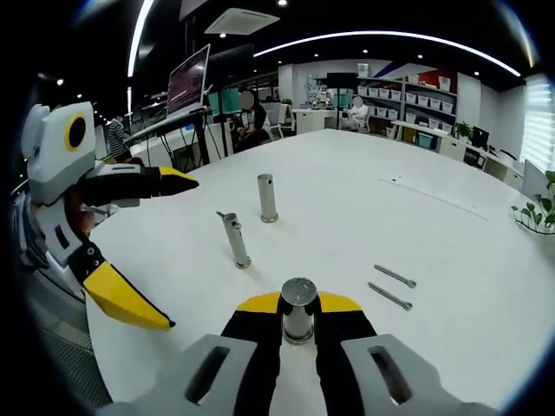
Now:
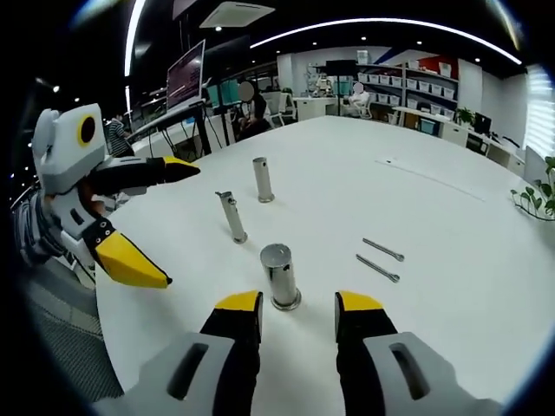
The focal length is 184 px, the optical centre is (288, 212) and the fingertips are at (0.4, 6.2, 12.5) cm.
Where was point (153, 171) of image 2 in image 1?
[148, 182]
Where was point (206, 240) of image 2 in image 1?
[205, 263]
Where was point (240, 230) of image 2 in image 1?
[243, 254]
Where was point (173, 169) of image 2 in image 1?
[170, 181]
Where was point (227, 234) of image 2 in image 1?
[228, 257]
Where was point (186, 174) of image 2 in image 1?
[183, 187]
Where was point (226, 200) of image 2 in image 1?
[230, 223]
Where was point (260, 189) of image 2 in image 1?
[264, 208]
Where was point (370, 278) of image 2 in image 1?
[382, 306]
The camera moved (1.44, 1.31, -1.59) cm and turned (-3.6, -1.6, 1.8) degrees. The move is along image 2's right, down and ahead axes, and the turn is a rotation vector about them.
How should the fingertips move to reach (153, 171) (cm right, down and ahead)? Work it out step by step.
Same point in image 1: (148, 182)
Lens distortion: too large to triangulate
Depth ≈ 15.5 cm
Right of the camera ≈ -14.5 cm
Down from the camera ≈ -4.4 cm
From the fingertips = (right, down, depth) − fingertips = (-14.5, -4.4, 15.5) − (0.4, 6.2, 12.5) = (-14.9, -10.6, 3.0) cm
Between the fingers? no
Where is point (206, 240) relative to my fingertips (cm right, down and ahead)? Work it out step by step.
Same point in image 1: (205, 263)
Lens distortion: too large to triangulate
Depth ≈ 21.4 cm
Right of the camera ≈ -10.3 cm
Down from the camera ≈ 3.6 cm
From the fingertips = (right, down, depth) − fingertips = (-10.3, 3.6, 21.4) − (0.4, 6.2, 12.5) = (-10.7, -2.6, 8.9) cm
Between the fingers? no
